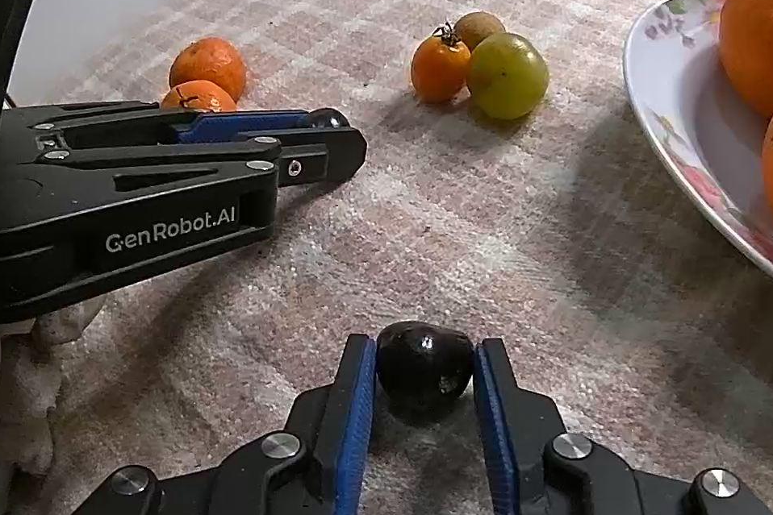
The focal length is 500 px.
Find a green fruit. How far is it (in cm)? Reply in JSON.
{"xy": [507, 79], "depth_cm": 17.9}
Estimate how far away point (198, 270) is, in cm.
16.8
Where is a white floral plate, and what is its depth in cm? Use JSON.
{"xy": [704, 133], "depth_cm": 16.6}
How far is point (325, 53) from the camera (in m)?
0.245
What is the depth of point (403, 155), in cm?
19.1
